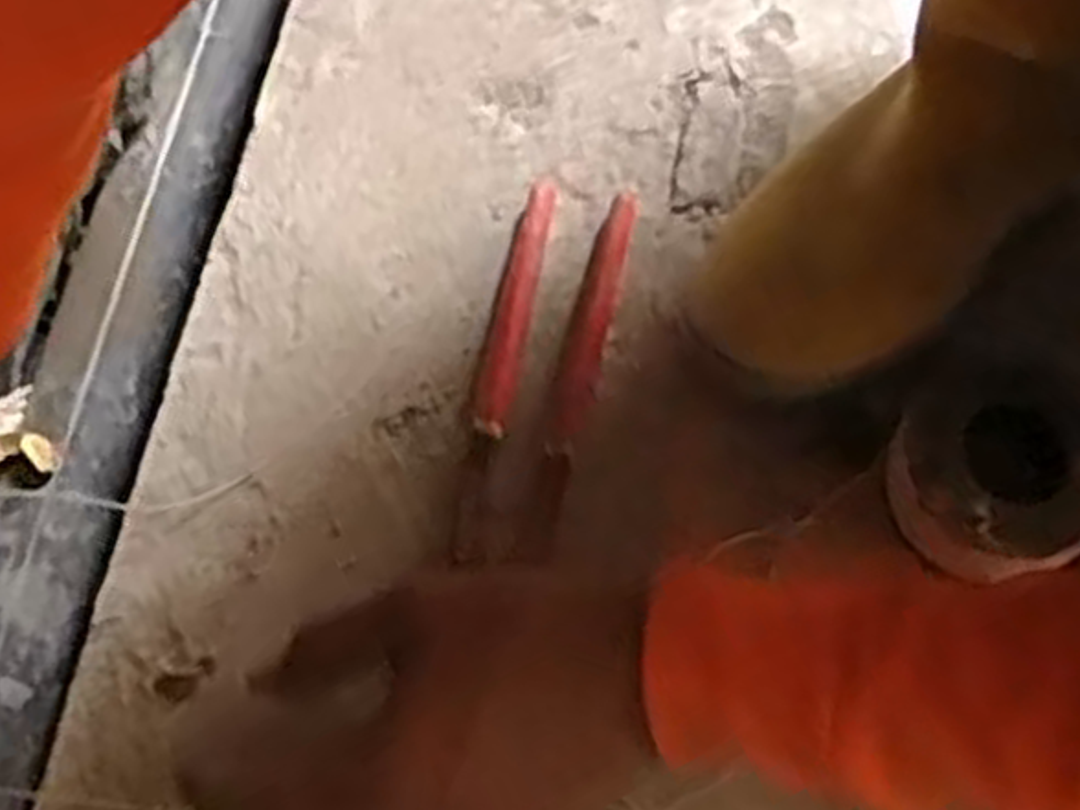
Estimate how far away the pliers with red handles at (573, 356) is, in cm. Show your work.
Edge pixels: (551, 182), (454, 565)
Real size: about 16.6 cm
Apparent size = sqrt((551 - 454)^2 + (565 - 182)^2) = 395 px
Focal length: about 1390 px
Depth = focal length * real size / apparent size = 1390 * 16.6 / 395 = 58.4 cm
